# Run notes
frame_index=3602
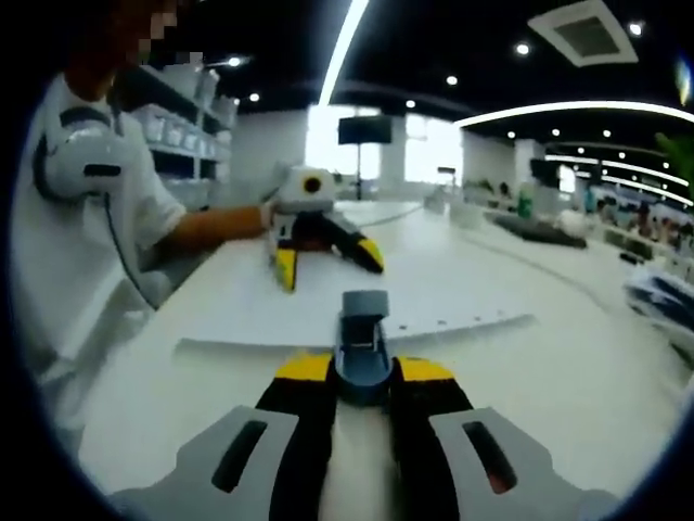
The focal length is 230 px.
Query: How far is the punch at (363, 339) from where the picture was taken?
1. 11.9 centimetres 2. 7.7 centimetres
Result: 1.
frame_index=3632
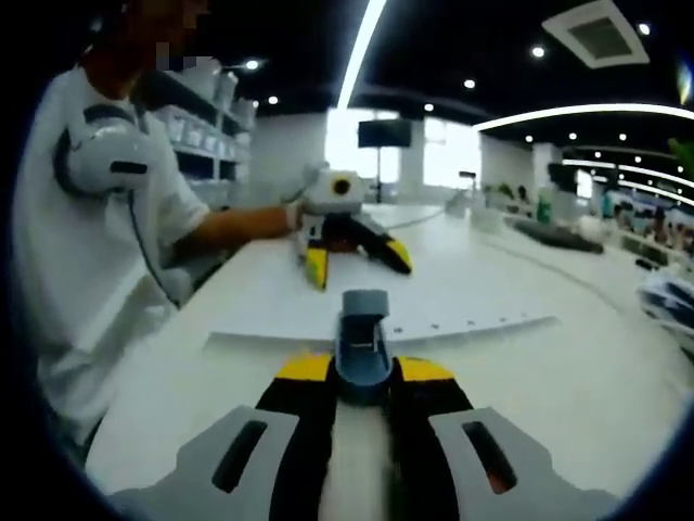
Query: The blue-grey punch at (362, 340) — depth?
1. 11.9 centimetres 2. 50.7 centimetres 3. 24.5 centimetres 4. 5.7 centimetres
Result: 1.
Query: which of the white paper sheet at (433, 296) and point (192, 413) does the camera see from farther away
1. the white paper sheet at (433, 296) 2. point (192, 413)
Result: 1.
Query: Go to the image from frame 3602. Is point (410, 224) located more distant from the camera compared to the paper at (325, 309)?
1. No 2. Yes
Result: 2.
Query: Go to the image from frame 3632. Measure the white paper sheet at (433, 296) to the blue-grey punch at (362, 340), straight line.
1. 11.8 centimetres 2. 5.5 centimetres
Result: 1.
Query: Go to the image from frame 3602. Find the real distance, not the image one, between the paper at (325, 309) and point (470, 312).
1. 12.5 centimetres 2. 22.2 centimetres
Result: 1.
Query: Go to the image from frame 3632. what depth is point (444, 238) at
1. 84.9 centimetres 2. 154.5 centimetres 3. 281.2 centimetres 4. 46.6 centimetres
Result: 4.
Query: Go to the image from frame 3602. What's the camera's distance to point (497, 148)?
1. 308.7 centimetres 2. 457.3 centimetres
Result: 2.
